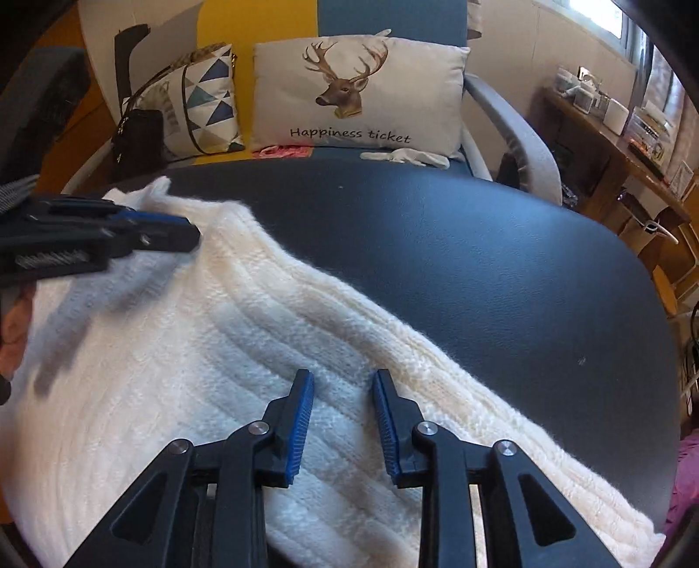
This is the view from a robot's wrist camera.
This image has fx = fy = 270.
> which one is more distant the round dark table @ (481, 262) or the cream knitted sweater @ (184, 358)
The round dark table sits farther back.
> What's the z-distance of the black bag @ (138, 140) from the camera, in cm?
Estimated at 47.0 centimeters.
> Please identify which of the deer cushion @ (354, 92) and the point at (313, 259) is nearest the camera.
The point at (313, 259), it seems.
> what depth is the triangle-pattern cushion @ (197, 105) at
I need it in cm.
Depth: 48.9 centimeters.
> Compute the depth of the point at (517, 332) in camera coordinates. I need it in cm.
The depth is 15.4 centimeters.
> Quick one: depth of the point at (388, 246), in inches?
That's 7.5 inches.
